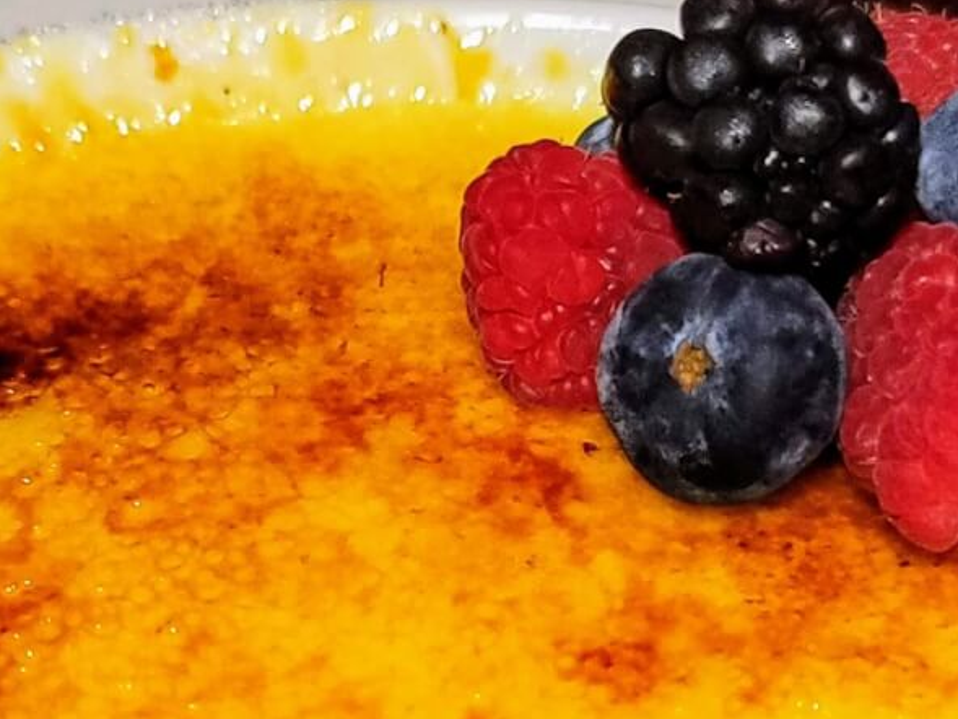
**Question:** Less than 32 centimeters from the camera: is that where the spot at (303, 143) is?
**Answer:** yes

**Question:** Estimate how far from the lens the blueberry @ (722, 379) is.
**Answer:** The camera is 18.5 centimeters from the blueberry @ (722, 379).

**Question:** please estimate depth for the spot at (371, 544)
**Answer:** I'd say 19.9 centimeters.

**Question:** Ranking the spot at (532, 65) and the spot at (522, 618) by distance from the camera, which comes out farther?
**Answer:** The spot at (532, 65), I'd say.

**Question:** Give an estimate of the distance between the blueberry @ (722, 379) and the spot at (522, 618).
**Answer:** Best guess: 2.4 centimeters.

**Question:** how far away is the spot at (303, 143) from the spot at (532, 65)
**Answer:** Close to 2.3 centimeters.

